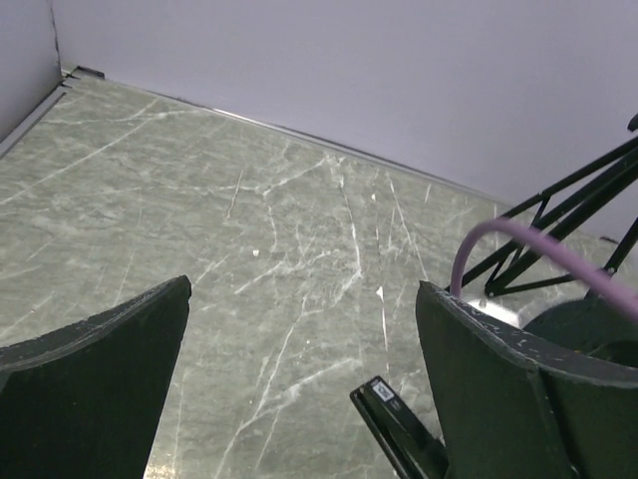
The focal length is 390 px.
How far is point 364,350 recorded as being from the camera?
46.9 cm

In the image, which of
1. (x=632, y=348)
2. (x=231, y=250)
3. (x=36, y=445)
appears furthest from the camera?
(x=231, y=250)

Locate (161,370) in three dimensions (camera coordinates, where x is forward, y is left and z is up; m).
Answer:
(0.124, 0.050, -0.041)

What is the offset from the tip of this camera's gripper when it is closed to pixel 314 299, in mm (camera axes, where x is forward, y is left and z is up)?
(343, -2, -55)

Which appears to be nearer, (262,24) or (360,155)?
(262,24)

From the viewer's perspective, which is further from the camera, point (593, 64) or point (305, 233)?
point (593, 64)

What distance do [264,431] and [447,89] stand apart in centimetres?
58.6

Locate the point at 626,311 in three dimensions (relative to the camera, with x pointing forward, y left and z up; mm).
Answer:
(181, -145, -33)

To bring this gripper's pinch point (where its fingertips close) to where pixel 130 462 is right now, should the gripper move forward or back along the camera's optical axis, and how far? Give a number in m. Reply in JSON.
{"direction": "back", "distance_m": 0.046}

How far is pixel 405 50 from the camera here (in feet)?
1.998

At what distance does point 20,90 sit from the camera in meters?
0.548

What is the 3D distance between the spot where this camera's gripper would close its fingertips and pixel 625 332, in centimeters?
15.1

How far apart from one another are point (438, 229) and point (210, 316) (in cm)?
41.7

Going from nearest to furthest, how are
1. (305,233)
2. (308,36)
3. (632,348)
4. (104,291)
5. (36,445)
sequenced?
(36,445) → (632,348) → (104,291) → (305,233) → (308,36)

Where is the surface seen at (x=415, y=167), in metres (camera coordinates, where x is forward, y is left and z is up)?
(0.772, -0.193, 0.148)

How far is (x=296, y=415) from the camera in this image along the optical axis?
394 millimetres

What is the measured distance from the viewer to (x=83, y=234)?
443mm

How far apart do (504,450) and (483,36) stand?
2.160 ft

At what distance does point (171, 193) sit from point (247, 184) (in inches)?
4.38

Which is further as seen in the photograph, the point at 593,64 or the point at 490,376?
the point at 593,64

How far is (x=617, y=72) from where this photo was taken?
2.033 ft

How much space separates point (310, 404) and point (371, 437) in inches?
2.84

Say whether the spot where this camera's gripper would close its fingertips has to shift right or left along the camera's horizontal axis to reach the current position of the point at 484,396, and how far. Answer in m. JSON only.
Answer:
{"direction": "right", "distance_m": 0.044}

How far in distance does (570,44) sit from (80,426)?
2.481ft

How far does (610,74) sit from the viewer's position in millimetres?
623

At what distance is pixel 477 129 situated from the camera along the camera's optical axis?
0.705 metres

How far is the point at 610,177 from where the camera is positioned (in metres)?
0.411
